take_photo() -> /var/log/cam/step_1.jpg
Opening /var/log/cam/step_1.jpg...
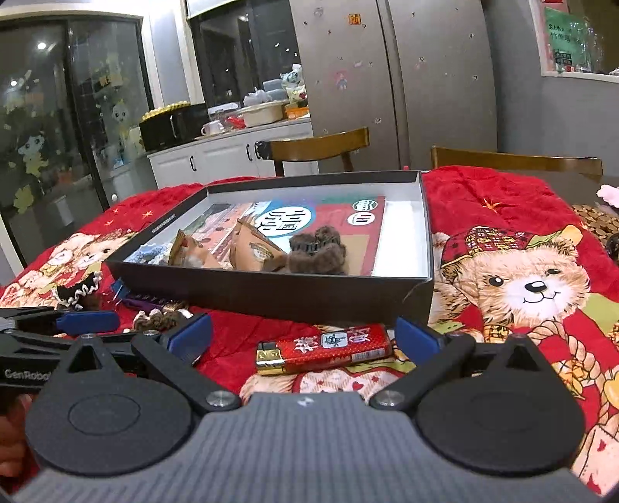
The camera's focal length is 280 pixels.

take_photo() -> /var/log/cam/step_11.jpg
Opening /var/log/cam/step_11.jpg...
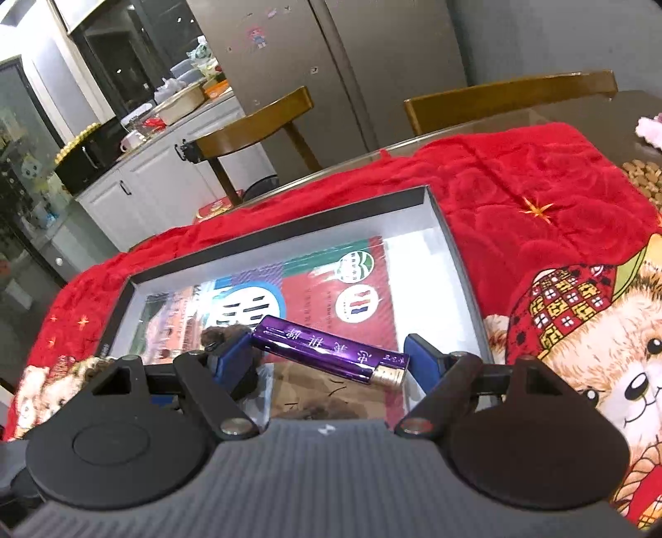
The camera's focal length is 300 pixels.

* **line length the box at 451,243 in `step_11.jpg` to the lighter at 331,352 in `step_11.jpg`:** 4 inches
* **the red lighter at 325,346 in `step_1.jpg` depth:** 7 inches
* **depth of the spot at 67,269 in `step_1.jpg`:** 14 inches
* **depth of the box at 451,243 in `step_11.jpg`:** 7 inches
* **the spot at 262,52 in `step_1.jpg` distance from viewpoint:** 73 inches
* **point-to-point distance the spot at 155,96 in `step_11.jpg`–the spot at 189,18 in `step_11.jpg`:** 24 inches
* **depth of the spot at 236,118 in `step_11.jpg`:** 56 inches
